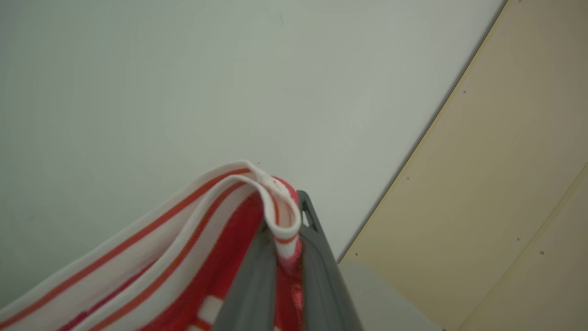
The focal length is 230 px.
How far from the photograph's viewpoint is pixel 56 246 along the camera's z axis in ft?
1.195

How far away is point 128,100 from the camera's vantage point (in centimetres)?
33.0

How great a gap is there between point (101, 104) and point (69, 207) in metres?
0.182

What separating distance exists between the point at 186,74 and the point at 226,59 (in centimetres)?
6.7

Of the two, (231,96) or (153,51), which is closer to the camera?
(153,51)

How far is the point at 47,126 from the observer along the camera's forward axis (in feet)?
0.961

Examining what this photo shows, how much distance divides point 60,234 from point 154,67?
32.3cm

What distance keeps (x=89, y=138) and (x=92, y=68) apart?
0.102m

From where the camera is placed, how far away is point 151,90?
338 mm

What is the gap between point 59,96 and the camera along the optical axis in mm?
285

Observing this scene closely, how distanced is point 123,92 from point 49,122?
0.105m

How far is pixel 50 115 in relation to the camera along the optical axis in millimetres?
290

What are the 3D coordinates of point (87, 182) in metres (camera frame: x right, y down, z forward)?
(-0.334, 0.000, 0.350)

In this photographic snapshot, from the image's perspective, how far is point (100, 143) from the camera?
33.6 centimetres

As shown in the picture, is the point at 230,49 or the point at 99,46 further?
the point at 230,49

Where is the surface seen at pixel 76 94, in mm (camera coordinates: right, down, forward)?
(-300, -123, 295)

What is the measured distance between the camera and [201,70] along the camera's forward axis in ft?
1.156

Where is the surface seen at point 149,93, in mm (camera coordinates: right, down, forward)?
(-222, -138, 337)

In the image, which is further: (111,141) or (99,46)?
(111,141)

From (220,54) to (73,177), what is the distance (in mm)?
303

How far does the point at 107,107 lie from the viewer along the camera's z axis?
12.64 inches
